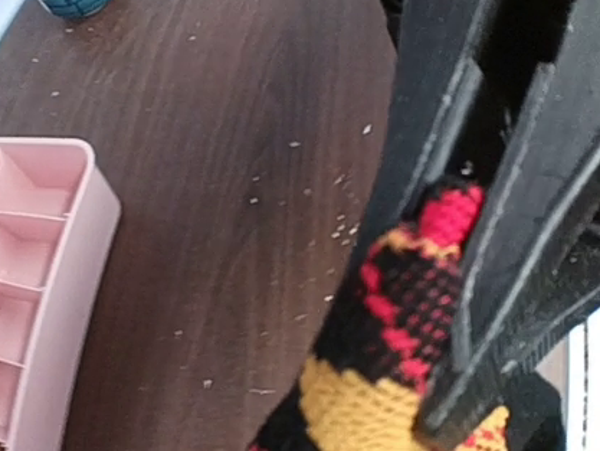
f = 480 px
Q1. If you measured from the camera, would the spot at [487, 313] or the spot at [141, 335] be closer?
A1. The spot at [487, 313]

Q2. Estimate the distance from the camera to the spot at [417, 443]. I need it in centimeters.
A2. 5.9 cm

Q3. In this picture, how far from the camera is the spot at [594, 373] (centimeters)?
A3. 33.2 cm

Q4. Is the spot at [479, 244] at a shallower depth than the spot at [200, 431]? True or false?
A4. True

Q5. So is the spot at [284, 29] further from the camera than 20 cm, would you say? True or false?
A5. True

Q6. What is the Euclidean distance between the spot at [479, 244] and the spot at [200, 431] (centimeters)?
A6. 33.7 cm

